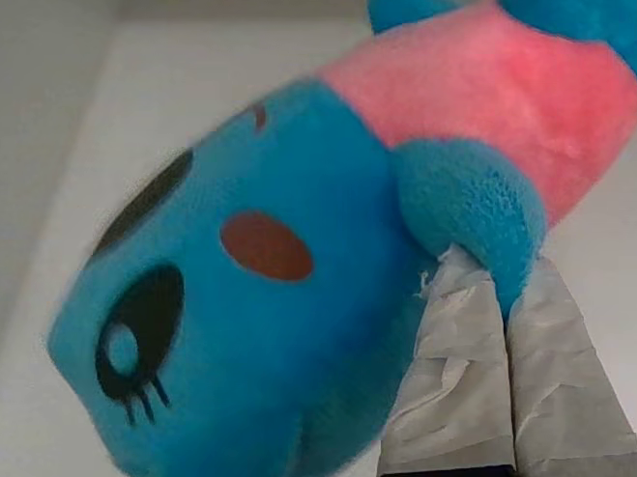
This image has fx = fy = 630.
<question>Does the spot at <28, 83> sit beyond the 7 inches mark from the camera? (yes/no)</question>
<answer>Yes</answer>
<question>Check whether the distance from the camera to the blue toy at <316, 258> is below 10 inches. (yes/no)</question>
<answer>Yes</answer>
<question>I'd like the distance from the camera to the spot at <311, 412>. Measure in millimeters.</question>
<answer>143 millimeters</answer>
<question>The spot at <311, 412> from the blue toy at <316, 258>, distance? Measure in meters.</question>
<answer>0.036 meters</answer>
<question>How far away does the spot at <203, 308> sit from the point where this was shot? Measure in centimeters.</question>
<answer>13.8 centimeters</answer>
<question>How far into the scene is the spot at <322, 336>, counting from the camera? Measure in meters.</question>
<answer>0.139 meters</answer>
